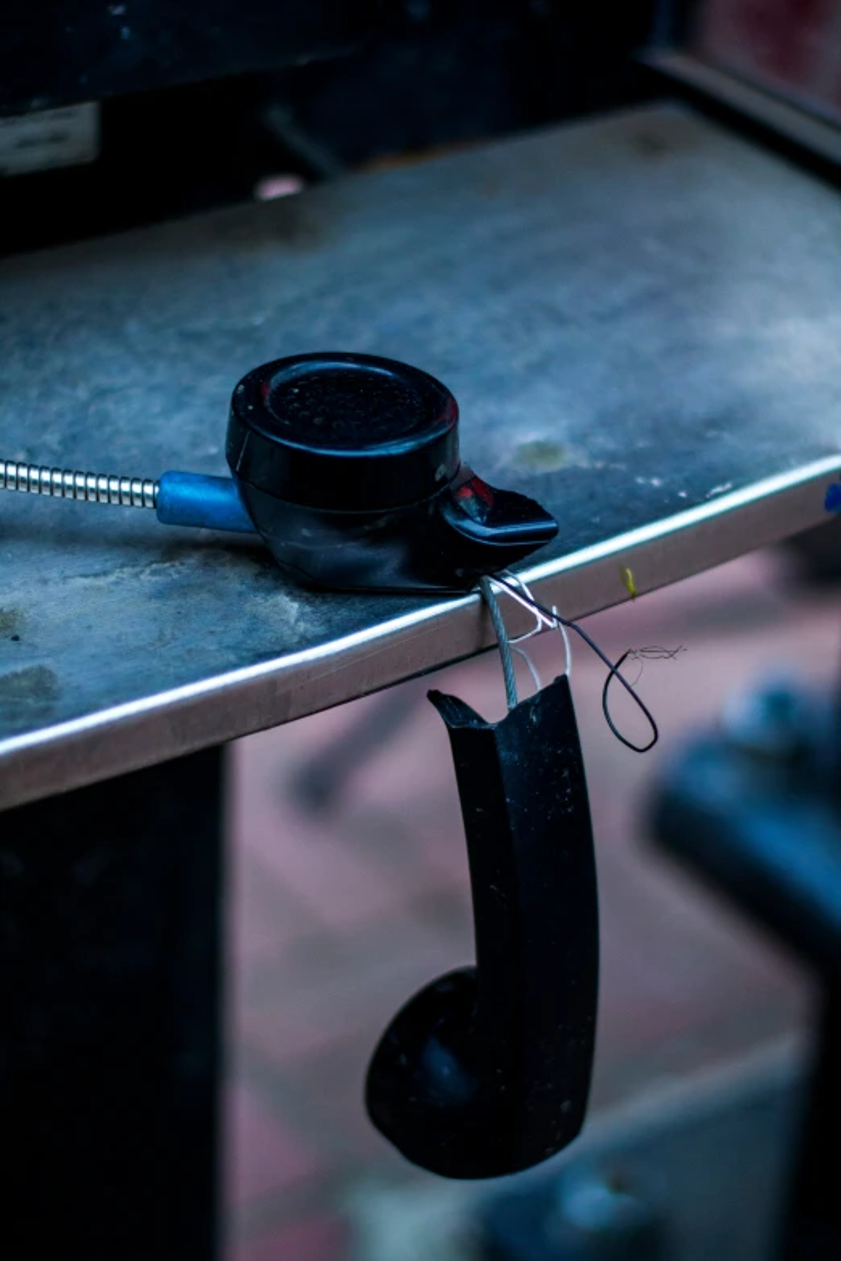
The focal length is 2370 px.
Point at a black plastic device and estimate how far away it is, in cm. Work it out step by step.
Pixel: (369, 479)
Edges: (234, 401), (521, 559)
Apparent size = √((521 − 234)² + (559 − 401)²) = 328 px
Physical size ≈ 8.6 cm
Distance = focal length × physical size / apparent size = 2370 × 8.6 / 328 = 62.1 cm
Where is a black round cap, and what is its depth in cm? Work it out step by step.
Pixel: (343, 432)
Edges: (227, 425), (458, 440)
Apparent size = √((458 − 227)² + (440 − 425)²) = 231 px
Physical size ≈ 6.0 cm
Distance = focal length × physical size / apparent size = 2370 × 6.0 / 231 = 61.6 cm
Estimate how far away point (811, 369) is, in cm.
75.3
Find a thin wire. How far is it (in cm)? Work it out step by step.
Pixel: (601, 657)
Edges: (503, 575), (656, 743)
Apparent size = √((656 − 503)² + (743 − 575)²) = 227 px
Physical size ≈ 6.2 cm
Distance = focal length × physical size / apparent size = 2370 × 6.2 / 227 = 64.7 cm
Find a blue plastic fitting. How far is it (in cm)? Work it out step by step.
Pixel: (202, 503)
Edges: (158, 490), (250, 517)
Apparent size = √((250 − 158)² + (517 − 490)²) = 96 px
Physical size ≈ 2.6 cm
Distance = focal length × physical size / apparent size = 2370 × 2.6 / 96 = 64.2 cm
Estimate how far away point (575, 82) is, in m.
0.98
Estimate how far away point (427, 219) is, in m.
0.83
